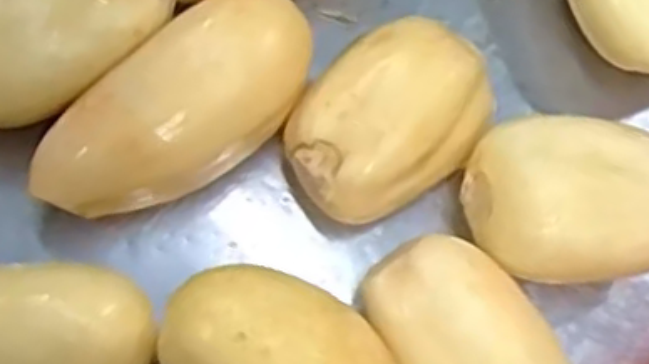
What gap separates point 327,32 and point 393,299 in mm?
178

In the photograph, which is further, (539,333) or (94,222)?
(94,222)

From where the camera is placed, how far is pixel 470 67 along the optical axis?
522mm

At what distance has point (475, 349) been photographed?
0.480 metres

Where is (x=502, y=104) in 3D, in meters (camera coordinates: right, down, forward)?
(0.103, -0.045, 0.581)

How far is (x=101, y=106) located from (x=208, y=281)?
4.15 inches

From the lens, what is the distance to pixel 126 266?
21.41 inches

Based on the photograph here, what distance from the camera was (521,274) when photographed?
1.643ft

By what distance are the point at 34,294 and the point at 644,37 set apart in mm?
354

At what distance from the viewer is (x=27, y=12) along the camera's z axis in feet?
1.595

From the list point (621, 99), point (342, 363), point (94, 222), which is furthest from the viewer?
point (621, 99)

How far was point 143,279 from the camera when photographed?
1.792ft

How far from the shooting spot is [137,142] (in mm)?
491

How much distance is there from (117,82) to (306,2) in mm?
146

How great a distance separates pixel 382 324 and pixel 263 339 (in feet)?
0.229

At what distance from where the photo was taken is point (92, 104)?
1.629ft

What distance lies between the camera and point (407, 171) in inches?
20.42

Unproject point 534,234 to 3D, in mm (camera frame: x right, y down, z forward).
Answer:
(103, 26, 495)

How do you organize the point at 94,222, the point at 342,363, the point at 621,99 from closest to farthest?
the point at 342,363 → the point at 94,222 → the point at 621,99

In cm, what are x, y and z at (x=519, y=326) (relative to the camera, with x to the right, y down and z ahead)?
(9.3, 6.9, 48.1)

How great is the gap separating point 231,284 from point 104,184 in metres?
0.091

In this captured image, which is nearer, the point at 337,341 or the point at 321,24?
the point at 337,341

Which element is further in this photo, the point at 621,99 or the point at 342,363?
the point at 621,99
